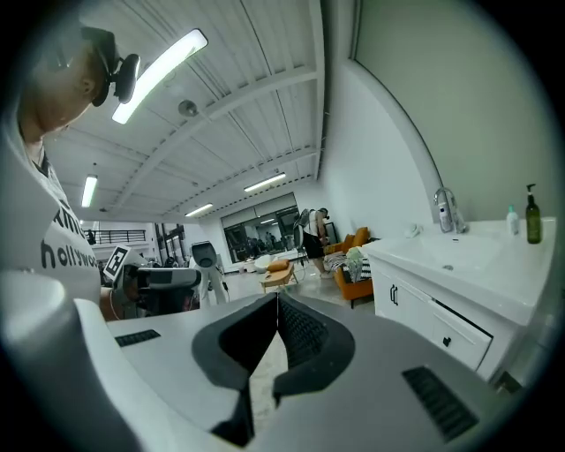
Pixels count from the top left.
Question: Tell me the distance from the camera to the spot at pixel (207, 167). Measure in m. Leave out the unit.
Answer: 2.61

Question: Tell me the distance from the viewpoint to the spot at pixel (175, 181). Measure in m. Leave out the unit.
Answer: 2.61

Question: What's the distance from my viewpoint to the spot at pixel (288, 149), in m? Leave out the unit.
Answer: 2.88

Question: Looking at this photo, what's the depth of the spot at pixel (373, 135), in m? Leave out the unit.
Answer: 0.98

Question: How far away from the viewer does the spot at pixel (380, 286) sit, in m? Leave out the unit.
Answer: 0.76

